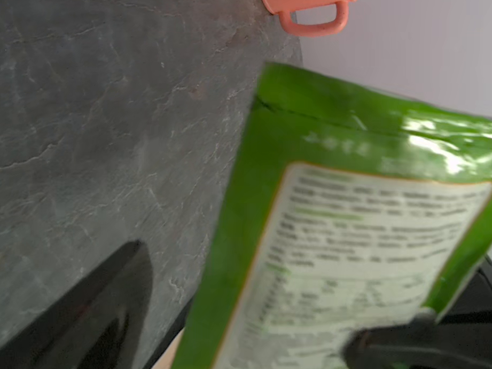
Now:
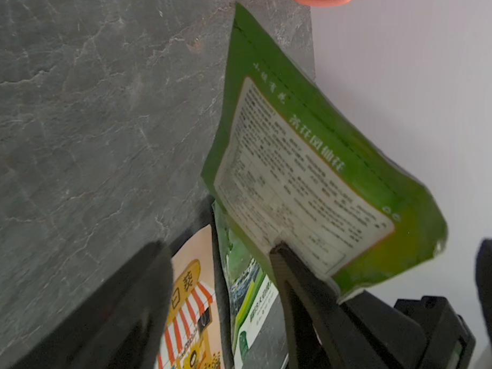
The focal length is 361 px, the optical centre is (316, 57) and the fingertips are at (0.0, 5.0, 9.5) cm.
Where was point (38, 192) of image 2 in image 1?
[53, 276]
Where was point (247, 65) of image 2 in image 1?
[294, 142]
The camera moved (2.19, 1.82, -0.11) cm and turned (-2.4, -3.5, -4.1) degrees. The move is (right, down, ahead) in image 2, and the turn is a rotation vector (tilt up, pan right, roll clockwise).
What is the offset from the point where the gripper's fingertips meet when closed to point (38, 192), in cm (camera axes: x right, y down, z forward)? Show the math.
Same point in image 1: (53, 276)
Lens distortion: small
Corrected for the turn = (53, 276) rotated by (2.4, 3.5, 4.1) degrees = (77, 230)
Parallax in x = 77 − 38 = 39 px
Pixels from centre = 77 − 316 = -239 px
Depth = (focal length × move right − pixels from centre × move ahead) ÷ parallax = (361 × 2.19 − (-239) × (-0.11)) ÷ 39 = (790.59 − 26.29) ÷ 39 = 764.3 ÷ 39 = 19.6 cm
Right of the camera ≈ -15.2 cm
Down from the camera ≈ 6.9 cm
From the fingertips = (right, down, depth) − fingertips = (-15.2, 6.9, 19.6) − (0.0, 5.0, 9.5) = (-15.2, 1.9, 10.1) cm
Between the fingers? no
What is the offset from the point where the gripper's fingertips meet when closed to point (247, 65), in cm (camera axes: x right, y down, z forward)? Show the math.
Same point in image 1: (294, 142)
Lens distortion: small
Corrected for the turn = (294, 142) rotated by (2.4, 3.5, 4.1) degrees = (311, 125)
Parallax in x = 311 − 247 = 64 px
Pixels from centre = 311 − 316 = -5 px
Depth = (focal length × move right − pixels from centre × move ahead) ÷ parallax = (361 × 2.19 − (-5) × (-0.11)) ÷ 64 = (790.59 − 0.55) ÷ 64 = 790.04 ÷ 64 = 12.3 cm
Right of the camera = (x − centre x) × depth ÷ focal length = (247 − 316) × 12.3 ÷ 361 = -2.4 cm
Down from the camera = (y − centre y) × depth ÷ focal length = (65 − 57) × 12.3 ÷ 361 = 0.3 cm
From the fingertips = (right, down, depth) − fingertips = (-2.4, 0.3, 12.3) − (0.0, 5.0, 9.5) = (-2.4, -4.7, 2.8) cm
Between the fingers? no
